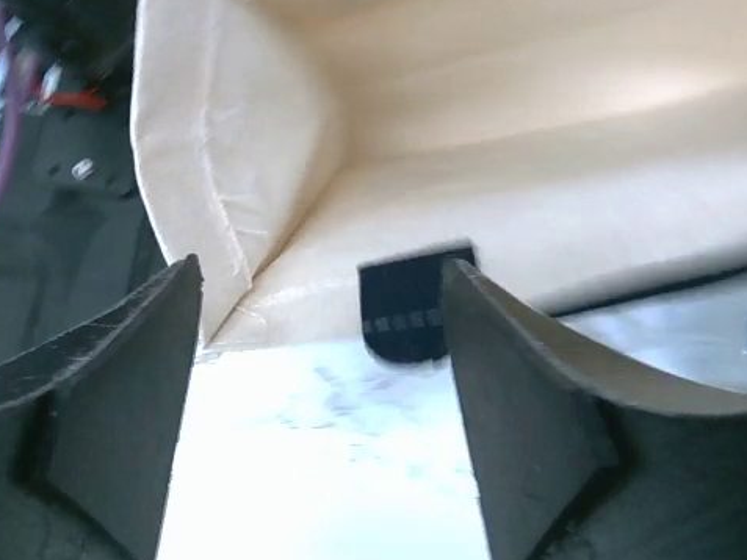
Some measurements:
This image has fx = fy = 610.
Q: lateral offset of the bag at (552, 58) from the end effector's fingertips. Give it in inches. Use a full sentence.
The lateral shift required before the jaws line up with the bag at (552, 58) is 5 in to the right.
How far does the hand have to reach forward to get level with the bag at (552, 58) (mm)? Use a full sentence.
Along the gripper's pointing direction, the bag at (552, 58) lies ahead of the fingertips by 183 mm.
